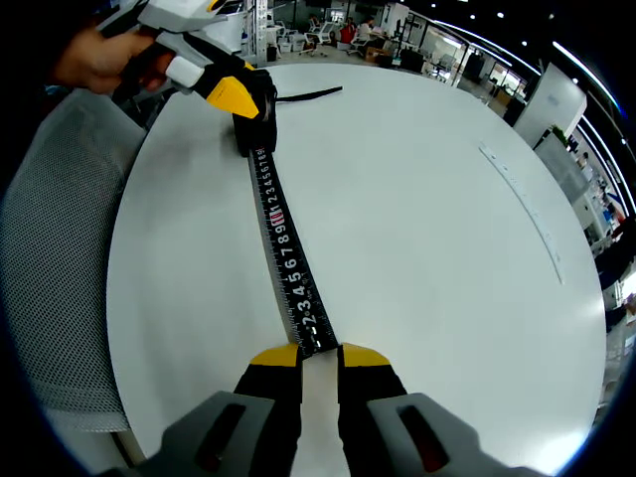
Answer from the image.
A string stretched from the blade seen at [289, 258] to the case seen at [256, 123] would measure 14 centimeters.
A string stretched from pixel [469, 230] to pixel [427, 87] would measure 55 centimeters.
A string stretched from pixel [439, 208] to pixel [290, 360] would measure 20 centimeters.
